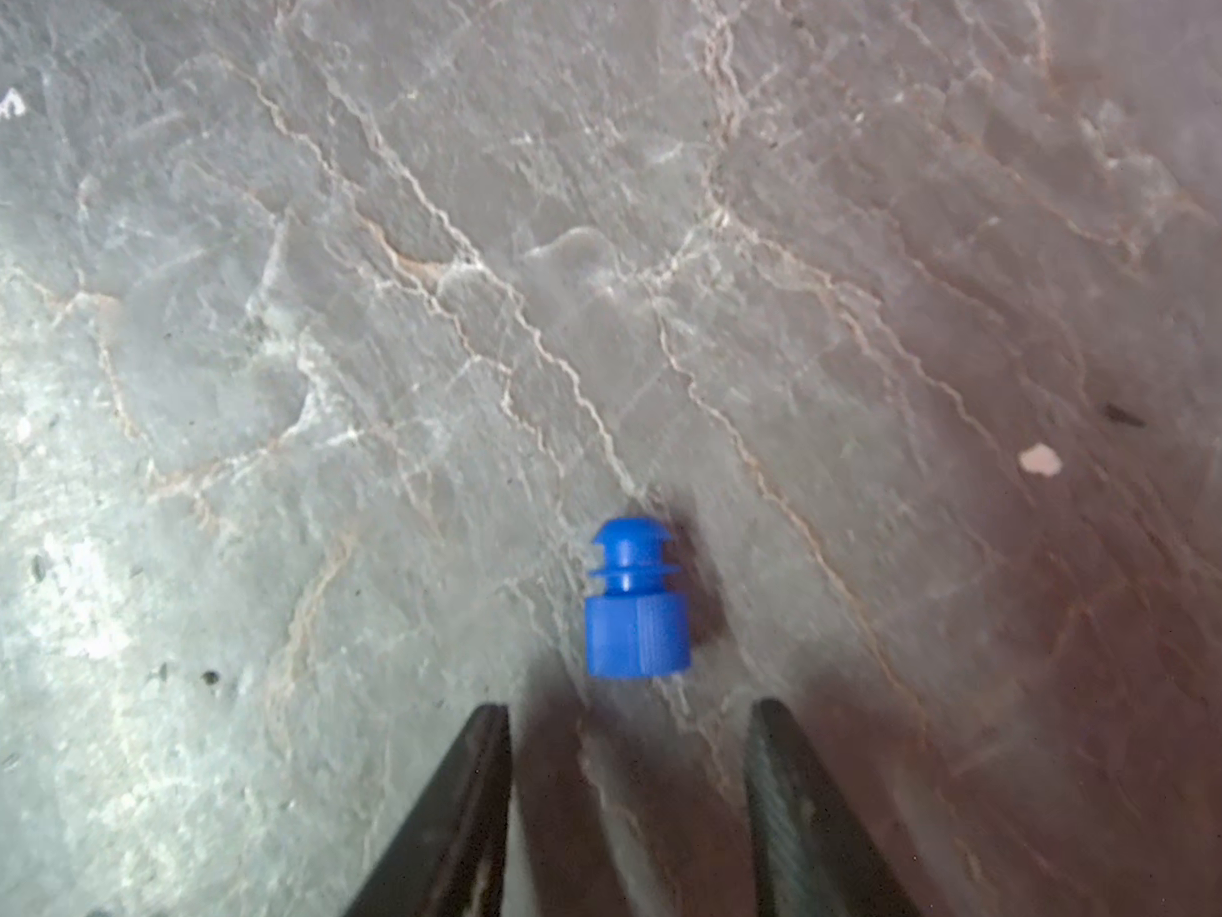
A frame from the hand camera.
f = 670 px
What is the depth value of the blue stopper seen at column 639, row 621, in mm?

97 mm.

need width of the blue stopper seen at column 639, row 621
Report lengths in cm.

1.4 cm wide.

